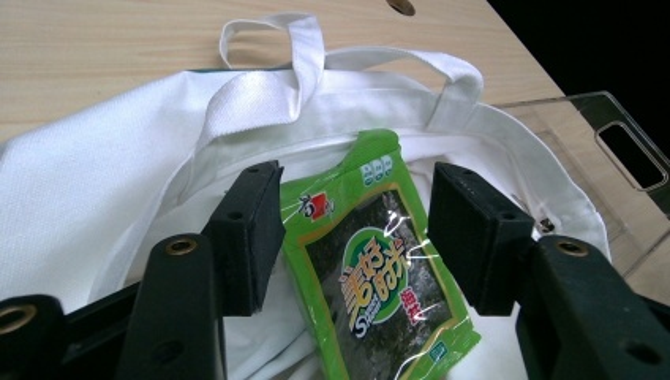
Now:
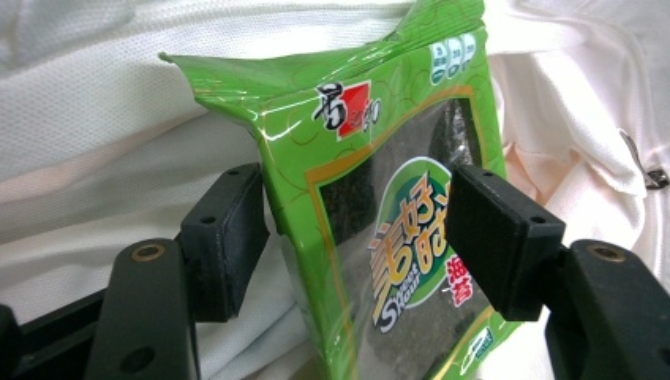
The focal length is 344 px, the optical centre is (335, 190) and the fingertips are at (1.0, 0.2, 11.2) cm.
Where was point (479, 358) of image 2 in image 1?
[440, 366]
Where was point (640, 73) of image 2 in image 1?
[515, 158]
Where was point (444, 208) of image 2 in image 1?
[391, 258]
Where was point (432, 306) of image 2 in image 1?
[393, 323]
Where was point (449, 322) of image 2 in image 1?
[409, 336]
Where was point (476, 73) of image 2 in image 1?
[399, 174]
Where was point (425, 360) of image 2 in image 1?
[395, 362]
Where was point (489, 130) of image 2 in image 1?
[415, 207]
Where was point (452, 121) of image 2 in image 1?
[389, 203]
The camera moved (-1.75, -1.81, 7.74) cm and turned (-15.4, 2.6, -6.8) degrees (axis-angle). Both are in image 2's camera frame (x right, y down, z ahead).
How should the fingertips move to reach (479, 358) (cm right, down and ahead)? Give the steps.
Match in image 1: (440, 366)
Lens distortion: small
With the camera's turn undone = (440, 366) rotated by (15.4, -2.6, 6.8) degrees = (400, 269)
Shift in y = 269 - 358 = -89 px
Pixels from centre = 269 - 190 = 79 px
Depth = (focal length × move down - pixels from centre × move ahead) / shift = (344 × (-1.81) - 79 × 7.74) / (-89) = (-622.64 - 611.46) / (-89) = -1234.1 / (-89) = 13.9 cm
Right of the camera = (x - centre x) × depth / focal length = (479 - 335) × 13.9 / 344 = 5.8 cm
Down from the camera = (y - centre y) × depth / focal length = (358 - 190) × 13.9 / 344 = 6.8 cm
Offset = (right, down, depth) - fingertips = (5.8, 6.8, 13.9) - (1.0, 0.2, 11.2) = (4.8, 6.6, 2.7) cm
Between the fingers? no
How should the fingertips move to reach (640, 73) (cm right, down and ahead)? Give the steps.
Match in image 1: (515, 158)
Lens distortion: small
With the camera's turn undone = (515, 158) rotated by (15.4, -2.6, 6.8) degrees = (513, 84)
Shift in x = 513 - 640 = -127 px
Pixels from centre = 513 - 335 = 178 px
Depth = (focal length × move right - pixels from centre × move ahead) / shift = (344 × (-1.75) - 178 × 7.74) / (-127) = (-602 - 1377.72) / (-127) = -1979.72 / (-127) = 15.6 cm
Right of the camera ≈ 14.0 cm
Down from the camera ≈ -5.3 cm
Offset = (right, down, depth) - fingertips = (14.0, -5.3, 15.6) - (1.0, 0.2, 11.2) = (13.0, -5.5, 4.4) cm
Between the fingers? no
